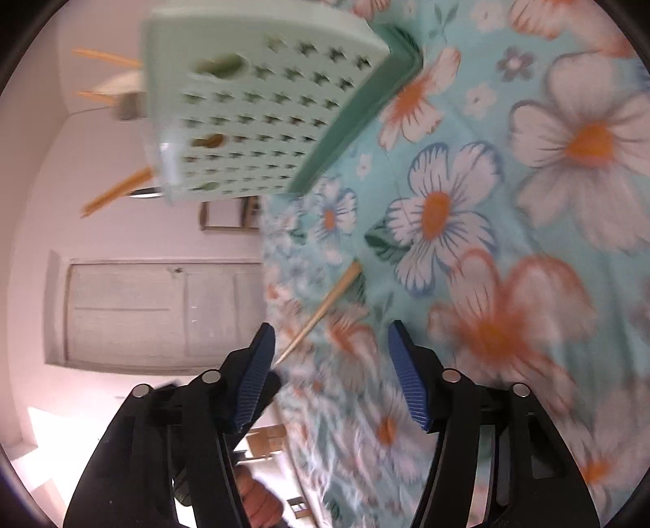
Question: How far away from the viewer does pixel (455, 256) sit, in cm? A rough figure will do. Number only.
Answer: 9

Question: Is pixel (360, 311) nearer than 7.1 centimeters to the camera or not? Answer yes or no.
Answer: no

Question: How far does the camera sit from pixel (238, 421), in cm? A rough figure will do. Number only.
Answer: 6

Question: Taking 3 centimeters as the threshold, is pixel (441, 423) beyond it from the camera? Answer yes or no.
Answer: yes

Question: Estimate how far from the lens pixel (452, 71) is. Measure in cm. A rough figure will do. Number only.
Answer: 8

